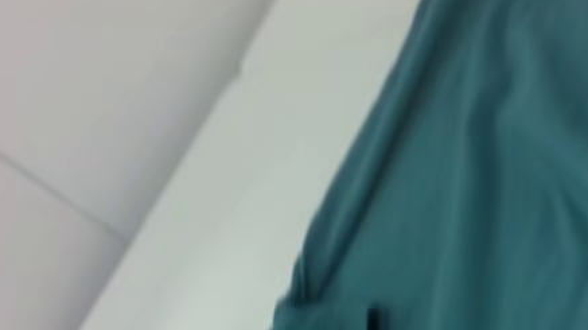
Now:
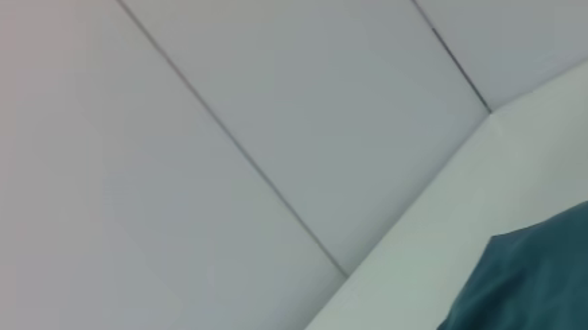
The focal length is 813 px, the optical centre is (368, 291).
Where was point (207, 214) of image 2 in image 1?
out of view
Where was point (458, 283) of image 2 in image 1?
out of view
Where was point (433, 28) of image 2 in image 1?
out of view
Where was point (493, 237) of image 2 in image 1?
out of view
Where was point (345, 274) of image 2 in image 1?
out of view
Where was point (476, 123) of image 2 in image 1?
out of view
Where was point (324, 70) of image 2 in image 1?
out of view
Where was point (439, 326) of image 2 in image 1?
out of view
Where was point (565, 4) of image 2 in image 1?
out of view
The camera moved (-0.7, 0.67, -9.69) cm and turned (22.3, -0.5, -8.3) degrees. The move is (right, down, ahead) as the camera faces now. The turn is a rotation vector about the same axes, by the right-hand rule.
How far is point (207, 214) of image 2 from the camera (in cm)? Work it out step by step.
In image 1: out of view, so can't triangulate
Estimated depth: about 103.5 cm
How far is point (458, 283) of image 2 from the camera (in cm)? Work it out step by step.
In image 1: out of view, so can't triangulate
Estimated depth: about 82.1 cm
